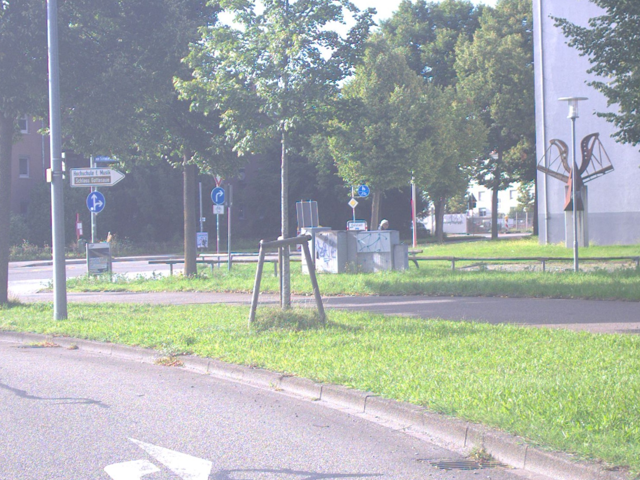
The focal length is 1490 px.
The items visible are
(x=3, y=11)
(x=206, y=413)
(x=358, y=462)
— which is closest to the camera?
(x=358, y=462)

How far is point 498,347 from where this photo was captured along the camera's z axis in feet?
54.1

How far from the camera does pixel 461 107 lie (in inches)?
3097

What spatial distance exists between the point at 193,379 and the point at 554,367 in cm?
361

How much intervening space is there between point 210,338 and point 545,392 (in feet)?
23.2

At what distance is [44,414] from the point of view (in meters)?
12.1

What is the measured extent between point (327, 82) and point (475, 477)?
1050 cm

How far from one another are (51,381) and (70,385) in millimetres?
546

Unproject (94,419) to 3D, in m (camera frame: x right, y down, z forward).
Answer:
(-1.78, 1.41, 11.80)

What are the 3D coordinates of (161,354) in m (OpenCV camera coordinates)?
(-1.85, 1.33, 17.48)

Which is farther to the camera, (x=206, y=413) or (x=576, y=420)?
(x=206, y=413)

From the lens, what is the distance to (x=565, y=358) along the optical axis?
14.9 metres

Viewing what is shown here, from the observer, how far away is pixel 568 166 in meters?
60.6

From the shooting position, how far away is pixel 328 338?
18118mm

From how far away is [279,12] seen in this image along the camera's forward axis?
19.9m

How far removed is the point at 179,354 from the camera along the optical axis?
55.0ft

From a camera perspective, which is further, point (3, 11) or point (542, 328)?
point (3, 11)

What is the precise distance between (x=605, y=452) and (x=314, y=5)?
1076 cm

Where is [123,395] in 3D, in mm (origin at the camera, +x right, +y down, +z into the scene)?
(-1783, 1400, 13532)

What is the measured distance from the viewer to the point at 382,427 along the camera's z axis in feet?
36.8

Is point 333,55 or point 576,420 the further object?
point 333,55

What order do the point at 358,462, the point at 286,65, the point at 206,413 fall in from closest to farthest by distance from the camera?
the point at 358,462, the point at 206,413, the point at 286,65

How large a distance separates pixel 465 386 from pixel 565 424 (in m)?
2.13
